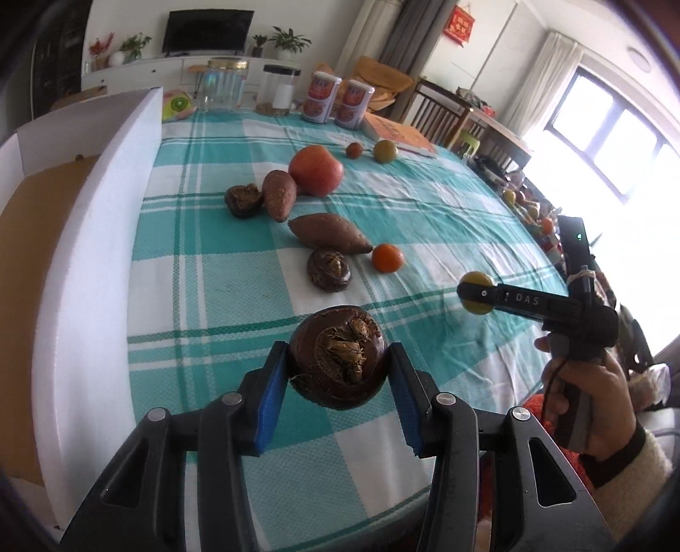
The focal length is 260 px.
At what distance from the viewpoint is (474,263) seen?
1.203 ft

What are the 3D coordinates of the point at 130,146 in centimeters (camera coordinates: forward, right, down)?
(15.6, -18.4, -12.0)

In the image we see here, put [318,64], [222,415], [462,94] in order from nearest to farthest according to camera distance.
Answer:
[222,415]
[318,64]
[462,94]

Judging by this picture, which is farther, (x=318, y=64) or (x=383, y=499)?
(x=318, y=64)

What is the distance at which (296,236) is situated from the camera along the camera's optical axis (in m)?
0.26

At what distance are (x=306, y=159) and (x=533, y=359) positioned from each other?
40.6 cm

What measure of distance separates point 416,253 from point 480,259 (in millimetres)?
141

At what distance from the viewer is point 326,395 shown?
104 millimetres

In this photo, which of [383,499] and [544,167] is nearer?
[383,499]

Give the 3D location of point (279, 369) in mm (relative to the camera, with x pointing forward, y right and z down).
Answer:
(98, -23, 35)

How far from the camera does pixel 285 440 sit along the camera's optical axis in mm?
152

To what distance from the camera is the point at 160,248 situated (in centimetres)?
20.7

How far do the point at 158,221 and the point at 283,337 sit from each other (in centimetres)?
18.0

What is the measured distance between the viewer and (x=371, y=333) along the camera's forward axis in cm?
11.5

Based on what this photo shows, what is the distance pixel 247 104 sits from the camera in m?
0.46

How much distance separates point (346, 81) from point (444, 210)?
7.086 ft

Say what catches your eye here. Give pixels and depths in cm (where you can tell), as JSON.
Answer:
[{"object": "book", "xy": [400, 134], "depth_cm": 59.0}, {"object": "checked tablecloth", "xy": [425, 204], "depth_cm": 42.2}, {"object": "dark brown water chestnut", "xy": [338, 357]}, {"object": "small dark red fruit", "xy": [354, 150], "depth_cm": 42.8}, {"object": "red apple", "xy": [315, 170], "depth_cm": 28.7}, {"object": "orange mandarin", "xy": [388, 258], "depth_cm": 26.8}]

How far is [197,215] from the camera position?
9.69 inches
